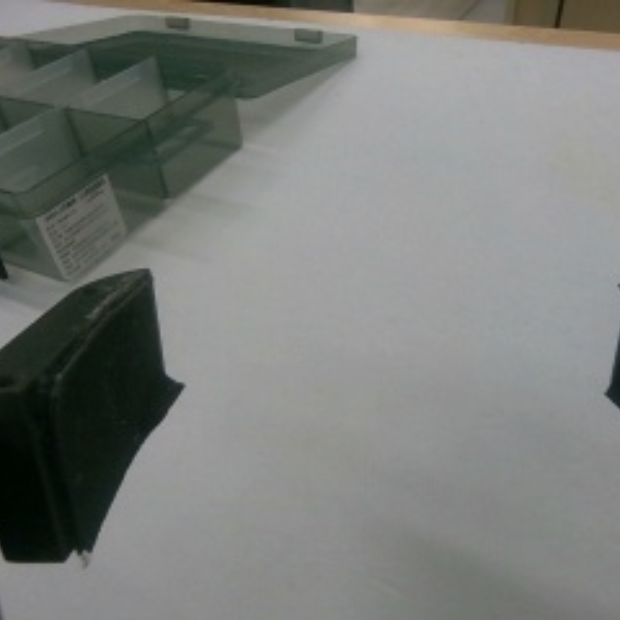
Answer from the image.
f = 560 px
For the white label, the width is 3.3 cm.
